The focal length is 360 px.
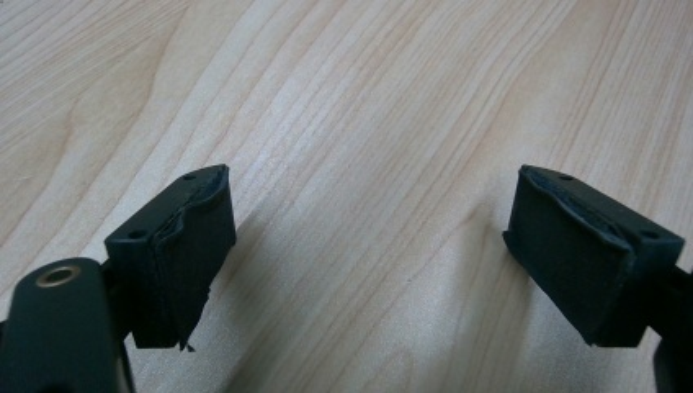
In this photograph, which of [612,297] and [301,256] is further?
[301,256]

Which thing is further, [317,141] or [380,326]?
[317,141]

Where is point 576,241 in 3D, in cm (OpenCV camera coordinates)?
(4.5, 0.9, 6.9)

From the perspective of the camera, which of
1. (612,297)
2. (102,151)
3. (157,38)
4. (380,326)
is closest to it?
(612,297)

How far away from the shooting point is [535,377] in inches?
3.40

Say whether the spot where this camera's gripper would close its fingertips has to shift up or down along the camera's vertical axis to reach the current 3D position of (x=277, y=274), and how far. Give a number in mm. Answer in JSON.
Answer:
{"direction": "down", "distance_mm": 19}

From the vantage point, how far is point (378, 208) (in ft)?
0.34

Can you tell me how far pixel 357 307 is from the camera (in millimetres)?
93

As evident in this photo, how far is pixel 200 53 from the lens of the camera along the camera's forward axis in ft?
0.42

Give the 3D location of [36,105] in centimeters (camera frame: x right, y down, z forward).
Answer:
(-10.5, -3.1, 11.9)

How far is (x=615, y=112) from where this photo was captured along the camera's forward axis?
120mm

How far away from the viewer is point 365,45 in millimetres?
132

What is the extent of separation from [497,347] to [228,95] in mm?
112

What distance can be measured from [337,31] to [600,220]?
10.8 cm

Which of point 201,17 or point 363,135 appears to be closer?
point 363,135

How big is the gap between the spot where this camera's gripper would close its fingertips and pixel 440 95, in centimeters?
4.5

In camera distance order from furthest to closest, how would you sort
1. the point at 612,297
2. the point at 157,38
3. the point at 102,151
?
the point at 157,38 → the point at 102,151 → the point at 612,297

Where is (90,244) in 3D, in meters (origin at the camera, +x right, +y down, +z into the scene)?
(-0.073, 0.014, 0.100)

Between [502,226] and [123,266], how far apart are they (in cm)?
9.4

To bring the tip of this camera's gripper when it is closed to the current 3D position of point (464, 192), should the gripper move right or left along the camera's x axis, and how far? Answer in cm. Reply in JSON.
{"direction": "right", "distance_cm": 2.6}

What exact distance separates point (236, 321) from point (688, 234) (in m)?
0.13

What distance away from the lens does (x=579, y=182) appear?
7.9cm

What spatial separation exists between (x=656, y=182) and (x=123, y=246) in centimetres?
14.3

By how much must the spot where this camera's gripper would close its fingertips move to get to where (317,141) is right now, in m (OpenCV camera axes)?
(-0.019, -0.020, 0.003)

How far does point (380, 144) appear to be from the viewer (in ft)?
0.37

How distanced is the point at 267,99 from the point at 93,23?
79 mm

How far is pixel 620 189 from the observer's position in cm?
10.8
